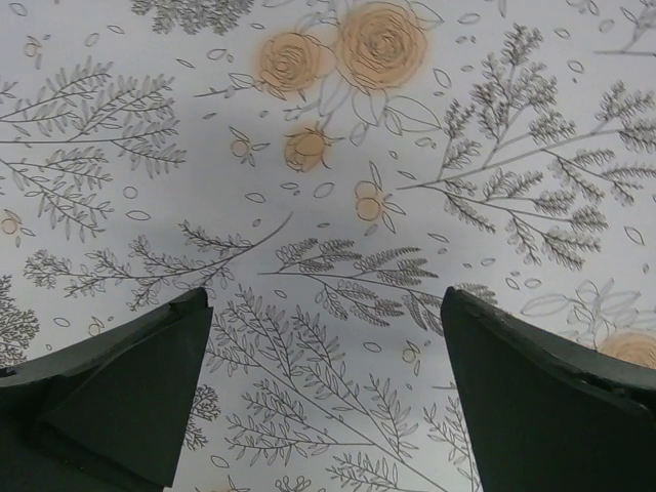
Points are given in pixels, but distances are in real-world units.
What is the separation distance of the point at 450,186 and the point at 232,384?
0.133 metres

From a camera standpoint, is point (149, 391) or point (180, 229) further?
point (180, 229)

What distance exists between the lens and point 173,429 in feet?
0.381

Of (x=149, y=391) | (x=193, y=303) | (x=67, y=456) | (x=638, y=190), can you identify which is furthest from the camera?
(x=638, y=190)

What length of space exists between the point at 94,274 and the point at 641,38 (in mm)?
262

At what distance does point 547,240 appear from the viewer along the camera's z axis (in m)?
0.173

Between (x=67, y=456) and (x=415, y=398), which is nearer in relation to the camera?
(x=67, y=456)

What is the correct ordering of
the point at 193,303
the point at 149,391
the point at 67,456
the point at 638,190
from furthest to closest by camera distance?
the point at 638,190 → the point at 193,303 → the point at 149,391 → the point at 67,456

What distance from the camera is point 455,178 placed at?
175 millimetres

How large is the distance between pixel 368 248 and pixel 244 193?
0.200 ft

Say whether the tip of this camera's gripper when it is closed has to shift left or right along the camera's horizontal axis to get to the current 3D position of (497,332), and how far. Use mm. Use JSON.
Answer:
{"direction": "right", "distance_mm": 43}

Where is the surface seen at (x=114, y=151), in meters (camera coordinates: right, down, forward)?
(-0.100, -0.047, 0.185)

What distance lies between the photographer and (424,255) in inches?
6.95

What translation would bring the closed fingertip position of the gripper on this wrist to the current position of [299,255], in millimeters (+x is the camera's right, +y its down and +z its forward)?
(-12, -16, 31)

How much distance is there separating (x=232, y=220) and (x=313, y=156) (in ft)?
0.153

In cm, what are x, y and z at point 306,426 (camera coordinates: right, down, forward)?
(-1.1, 7.9, 18.2)

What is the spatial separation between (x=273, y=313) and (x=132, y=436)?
0.303 feet

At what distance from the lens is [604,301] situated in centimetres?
17.2

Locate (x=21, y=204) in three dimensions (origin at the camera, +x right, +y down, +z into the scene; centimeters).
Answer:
(-14.7, -2.3, 18.9)

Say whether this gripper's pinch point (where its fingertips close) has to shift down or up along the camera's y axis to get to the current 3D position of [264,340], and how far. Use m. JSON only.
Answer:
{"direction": "down", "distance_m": 0.023}

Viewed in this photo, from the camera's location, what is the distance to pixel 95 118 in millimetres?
185

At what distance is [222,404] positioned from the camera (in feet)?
0.606

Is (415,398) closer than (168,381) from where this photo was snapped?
No

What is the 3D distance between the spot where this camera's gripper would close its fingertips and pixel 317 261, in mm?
33

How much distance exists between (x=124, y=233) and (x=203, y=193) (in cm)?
4.2

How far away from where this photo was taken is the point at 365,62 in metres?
0.176

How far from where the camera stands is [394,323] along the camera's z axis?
0.585 feet
